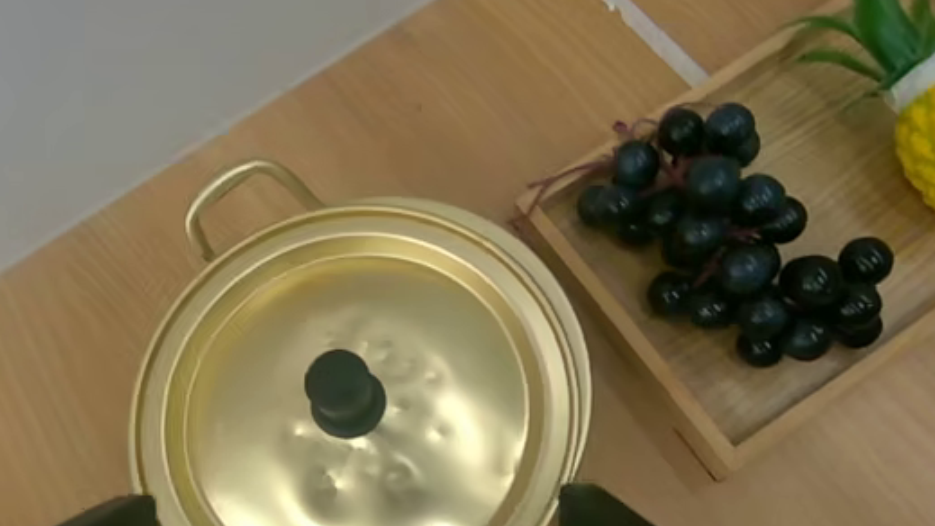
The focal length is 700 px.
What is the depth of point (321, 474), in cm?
25.9
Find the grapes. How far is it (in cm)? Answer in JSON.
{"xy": [735, 229], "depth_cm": 30.1}
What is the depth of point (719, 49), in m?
0.383
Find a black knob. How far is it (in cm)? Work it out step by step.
Position in the image: (343, 391)
Edges: (323, 353), (364, 434)
Size in pixels = √((364 - 323)² + (434 - 353)²) = 91 px
Actual size ≈ 3.4 cm
Distance from the camera = focal length · actual size / size in pixels = 700 · 3.4 / 91 = 26.2 cm
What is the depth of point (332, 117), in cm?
39.7
